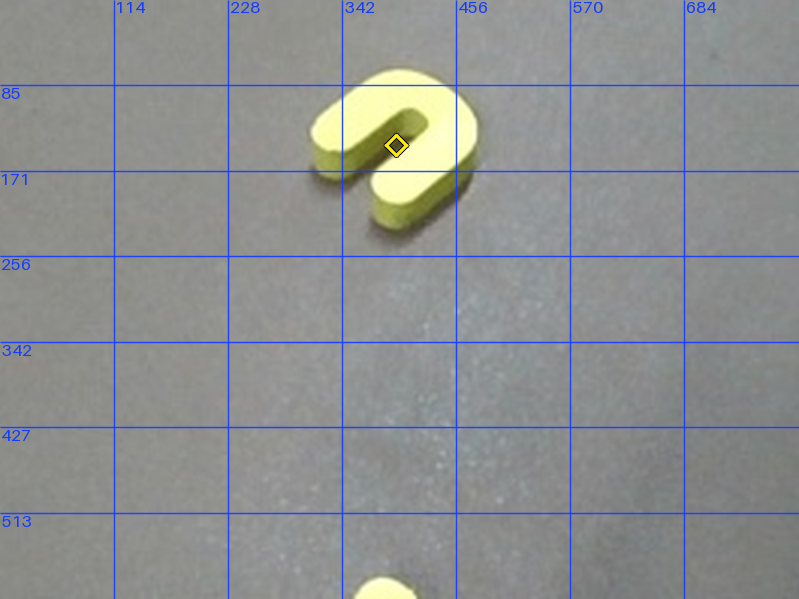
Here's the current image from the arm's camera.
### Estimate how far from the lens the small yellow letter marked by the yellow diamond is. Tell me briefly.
Depth: 20.6 centimeters.

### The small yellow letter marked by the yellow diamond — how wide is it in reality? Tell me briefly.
2.6 centimeters or so.

